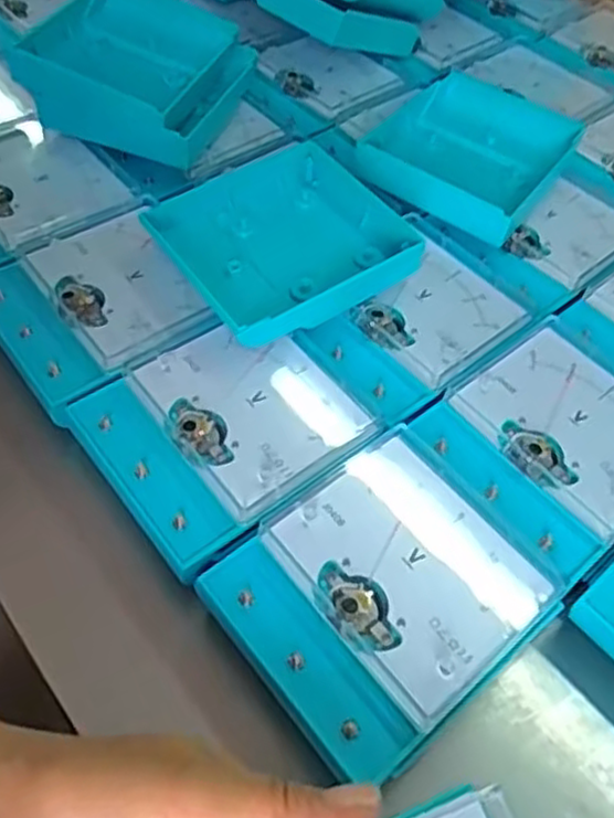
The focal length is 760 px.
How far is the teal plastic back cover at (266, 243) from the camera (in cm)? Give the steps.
Edge pixels: (143, 215), (423, 249)
Real span ≈ 15.5 cm
Apparent span = √((423 - 143)² + (249 - 215)²) = 282 px
Depth = focal length × real span / apparent span = 760 × 15.5 / 282 = 41.8 cm
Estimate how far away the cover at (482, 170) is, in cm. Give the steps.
Edge pixels: (390, 114), (542, 193)
Real span ≈ 11.0 cm
Apparent span = √((542 - 390)² + (193 - 114)²) = 171 px
Depth = focal length × real span / apparent span = 760 × 11.0 / 171 = 48.9 cm
